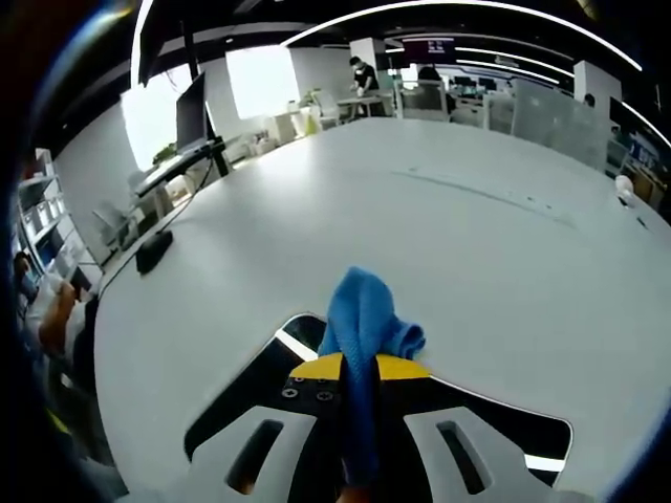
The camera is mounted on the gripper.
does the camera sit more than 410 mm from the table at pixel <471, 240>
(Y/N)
N.
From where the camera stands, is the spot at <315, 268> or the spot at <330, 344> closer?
The spot at <330, 344>.
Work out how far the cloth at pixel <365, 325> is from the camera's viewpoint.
Roughly 114 mm.
